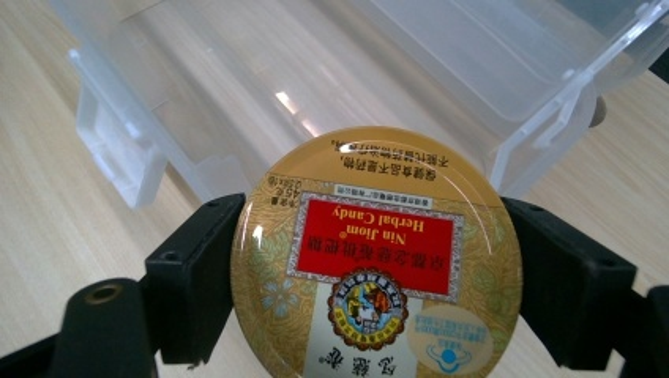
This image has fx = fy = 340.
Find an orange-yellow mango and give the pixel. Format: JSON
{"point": null}
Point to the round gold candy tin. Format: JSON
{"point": [376, 260]}
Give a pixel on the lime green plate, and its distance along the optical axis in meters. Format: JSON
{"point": null, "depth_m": null}
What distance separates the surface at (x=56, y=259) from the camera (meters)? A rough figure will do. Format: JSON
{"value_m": 0.23}
